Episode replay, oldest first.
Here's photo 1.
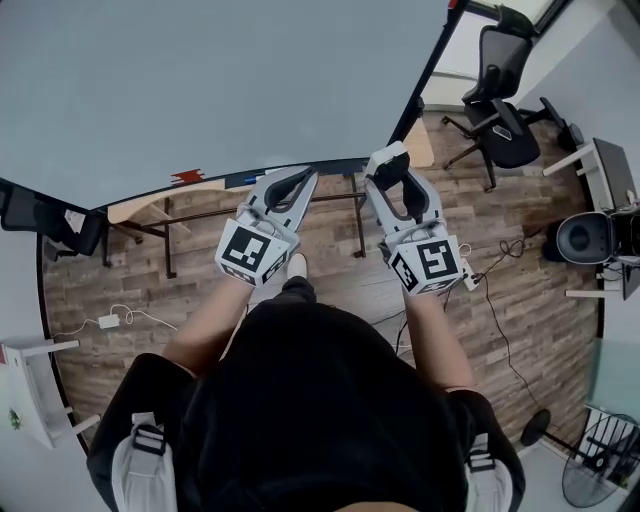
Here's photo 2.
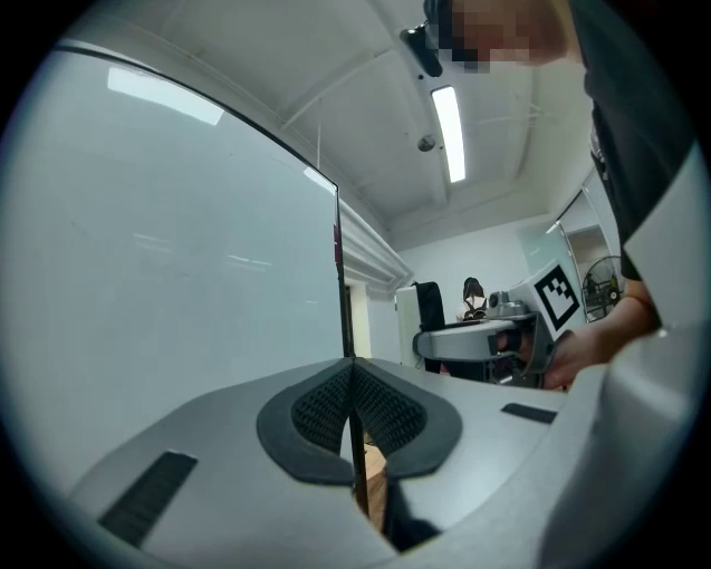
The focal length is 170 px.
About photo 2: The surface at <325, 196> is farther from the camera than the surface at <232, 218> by 9 inches.
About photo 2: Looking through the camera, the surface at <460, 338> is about 5 inches away.
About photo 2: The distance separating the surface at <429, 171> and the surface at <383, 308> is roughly 102 inches.
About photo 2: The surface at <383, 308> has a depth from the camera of 130 inches.
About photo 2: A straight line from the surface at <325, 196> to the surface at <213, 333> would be 18 inches long.
